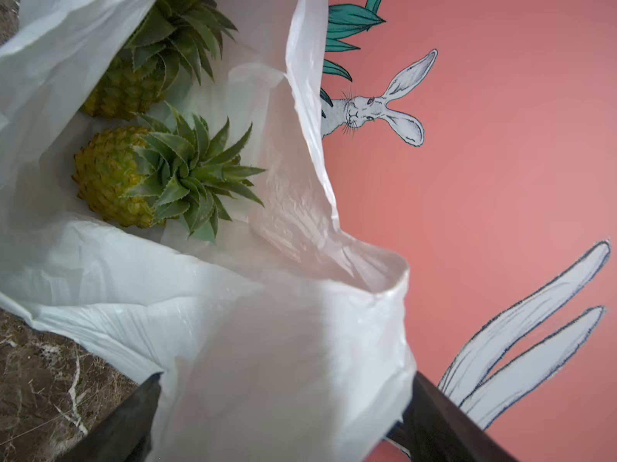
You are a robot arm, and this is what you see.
Checking point x=347, y=204 against point x=585, y=175, the farther from the camera turns out to be point x=347, y=204.
The distance separating point x=585, y=175 and point x=408, y=201 is roughly 24.8 cm.
The depth of point x=132, y=142 is 22.9 cm.
